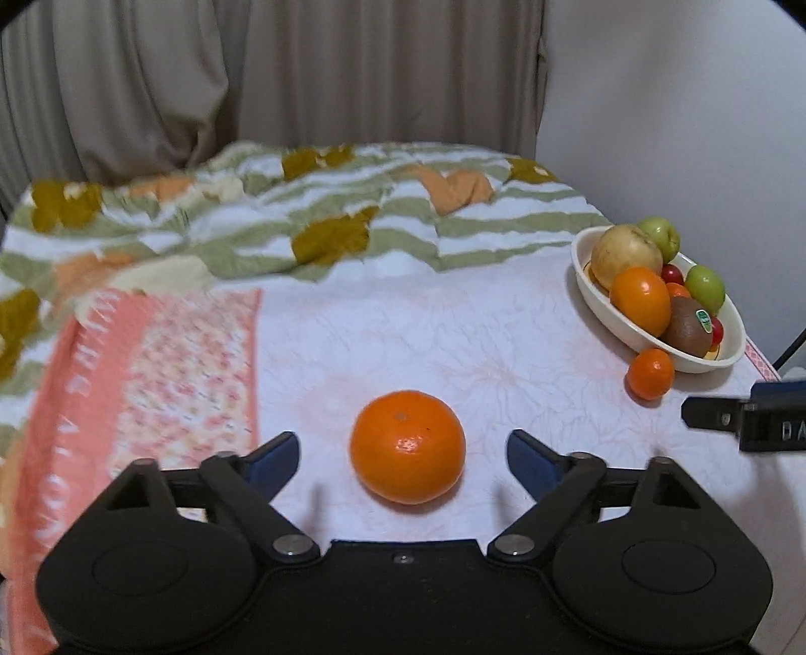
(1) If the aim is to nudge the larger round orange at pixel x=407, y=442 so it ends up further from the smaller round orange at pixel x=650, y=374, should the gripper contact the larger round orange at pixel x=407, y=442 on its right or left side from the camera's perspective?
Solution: right
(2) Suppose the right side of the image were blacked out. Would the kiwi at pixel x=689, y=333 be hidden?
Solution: yes
